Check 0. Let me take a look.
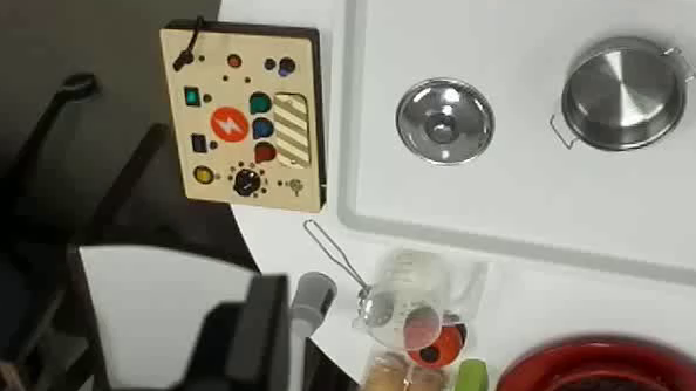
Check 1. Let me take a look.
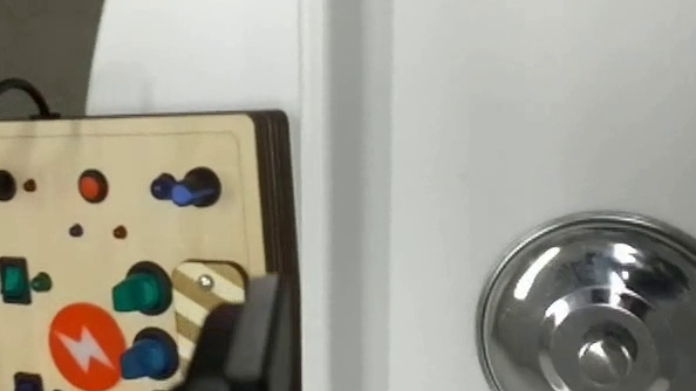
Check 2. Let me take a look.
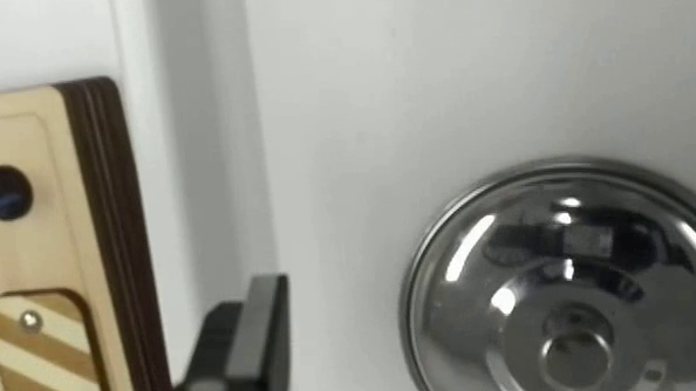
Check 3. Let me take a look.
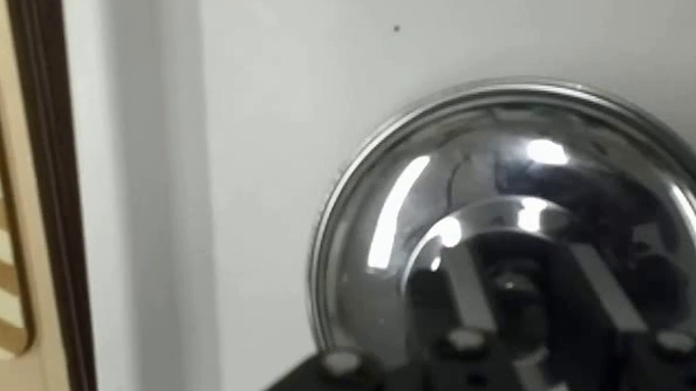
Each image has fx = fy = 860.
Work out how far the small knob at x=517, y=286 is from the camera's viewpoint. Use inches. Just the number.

6.4

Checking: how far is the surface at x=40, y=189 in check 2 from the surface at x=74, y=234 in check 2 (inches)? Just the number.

0.6

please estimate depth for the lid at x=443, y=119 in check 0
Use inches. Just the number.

32.4

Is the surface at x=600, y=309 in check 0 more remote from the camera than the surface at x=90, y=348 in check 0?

No

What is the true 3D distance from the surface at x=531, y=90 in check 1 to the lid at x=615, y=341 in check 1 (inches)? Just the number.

3.7

